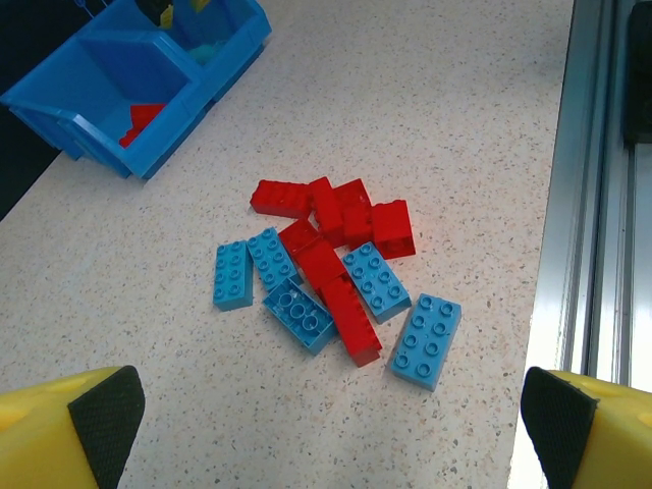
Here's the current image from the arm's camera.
### On which side should I place a label so it stays clear of the blue lego at [431, 326], left or right?
left

### Suppose the blue lego at [431, 326] gets packed so it sits right over the light blue brick at [272, 262]. In the photo, does the blue lego at [431, 326] move left or right?
left

